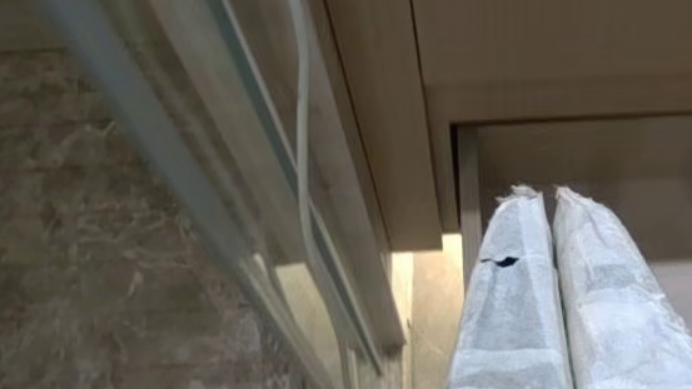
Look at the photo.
Operator: please estimate depth for the spot at pixel <376, 80>
(Unit: centimetres) Reply in plain English.
Robot: The spot at pixel <376, 80> sits 61.0 cm from the camera.
Operator: For the log: distance between the spot at pixel <517, 56> and the spot at pixel <297, 323>, in centimetres? Reply in plain English.
Robot: The spot at pixel <517, 56> and the spot at pixel <297, 323> sit about 24.8 cm from each other.
Operator: Which has the larger depth value, the spot at pixel <671, 83> or the spot at pixel <33, 319>? Reply in plain English.
Robot: Seen from the camera, of the spot at pixel <671, 83> and the spot at pixel <33, 319> the further one is the spot at pixel <33, 319>.
Operator: If you measured straight from the spot at pixel <671, 83> to the spot at pixel <464, 161> with a ruler, what would you get, in centimetres? Reply in plain English.
Robot: Between the spot at pixel <671, 83> and the spot at pixel <464, 161>, the distance is 18.4 cm.
Operator: What's the camera's distance to the spot at pixel <297, 323>, in centimetres? Reply in plain English.
Robot: The camera depth at the spot at pixel <297, 323> is 51.4 cm.
Operator: How far away does the spot at pixel <464, 161> sit from the point where this was shot, in centimetres? Reply in plain English.
Robot: Looking through the camera, the spot at pixel <464, 161> is about 69.2 cm away.
